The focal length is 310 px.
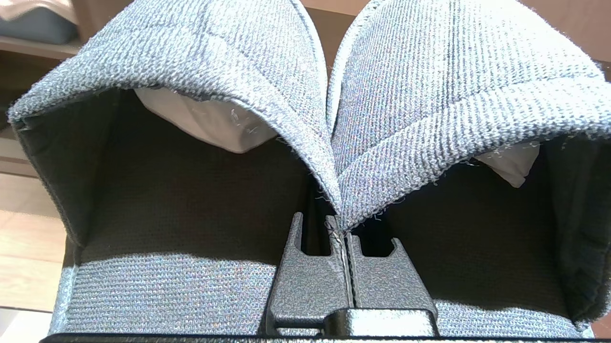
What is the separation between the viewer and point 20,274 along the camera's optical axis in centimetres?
71.6

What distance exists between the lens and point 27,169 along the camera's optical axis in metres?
0.895

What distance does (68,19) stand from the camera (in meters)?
0.651

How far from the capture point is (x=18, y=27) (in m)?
0.636

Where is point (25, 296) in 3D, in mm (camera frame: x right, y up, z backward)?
(-633, -279, -684)

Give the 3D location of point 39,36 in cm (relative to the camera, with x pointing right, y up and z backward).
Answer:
(-56.7, 28.8, -64.6)

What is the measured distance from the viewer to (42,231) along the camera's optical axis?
796 millimetres

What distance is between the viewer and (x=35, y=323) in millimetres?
651

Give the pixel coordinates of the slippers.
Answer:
[248,62]

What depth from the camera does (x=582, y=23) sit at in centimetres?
54.5

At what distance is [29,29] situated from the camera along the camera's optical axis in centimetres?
63.7
